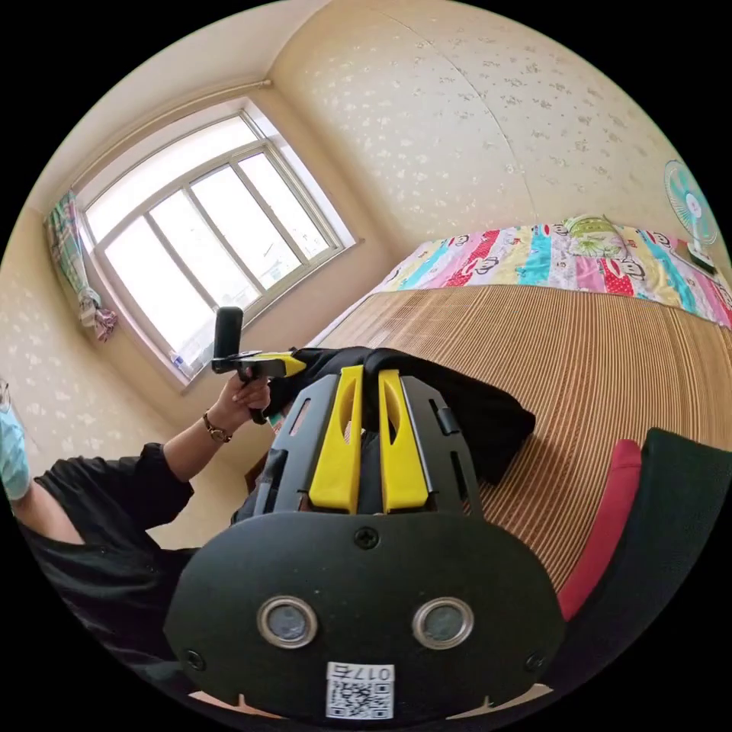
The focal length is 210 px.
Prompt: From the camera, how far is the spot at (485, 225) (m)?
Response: Approx. 1.054 m

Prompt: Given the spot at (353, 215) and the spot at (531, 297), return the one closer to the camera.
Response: The spot at (531, 297)

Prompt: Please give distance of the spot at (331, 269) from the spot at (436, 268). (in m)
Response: Approx. 0.866 m

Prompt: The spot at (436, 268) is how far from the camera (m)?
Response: Approx. 1.031 m

